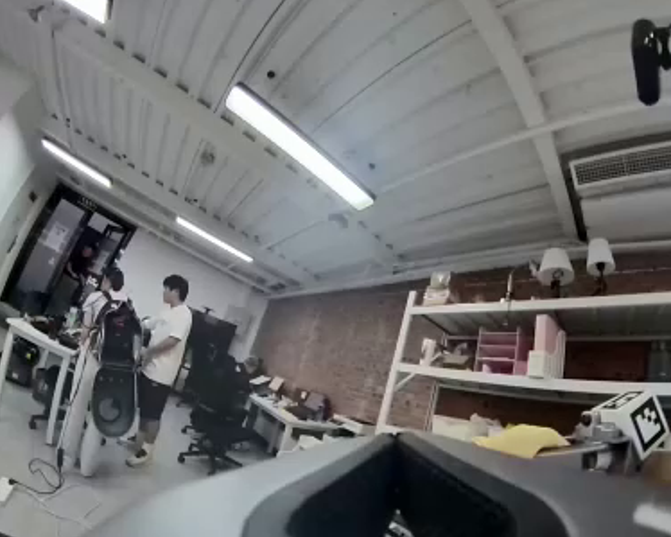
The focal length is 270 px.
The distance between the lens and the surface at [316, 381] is 3.35 m.
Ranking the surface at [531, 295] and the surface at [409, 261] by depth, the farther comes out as the surface at [409, 261].
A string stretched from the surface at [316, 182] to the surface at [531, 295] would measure 2.18 m.
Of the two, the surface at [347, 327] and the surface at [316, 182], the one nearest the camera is the surface at [316, 182].
